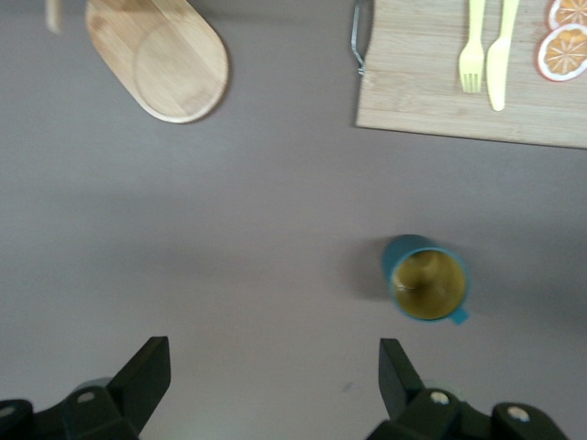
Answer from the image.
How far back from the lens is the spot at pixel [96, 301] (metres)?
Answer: 0.536 metres
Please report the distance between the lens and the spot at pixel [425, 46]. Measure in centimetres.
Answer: 41.5 centimetres
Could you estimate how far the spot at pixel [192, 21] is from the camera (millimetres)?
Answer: 450 millimetres
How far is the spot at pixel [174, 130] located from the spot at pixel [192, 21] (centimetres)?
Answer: 13.9 centimetres
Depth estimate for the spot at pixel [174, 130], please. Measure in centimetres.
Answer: 48.3 centimetres
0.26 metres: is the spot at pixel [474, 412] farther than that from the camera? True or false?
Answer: False
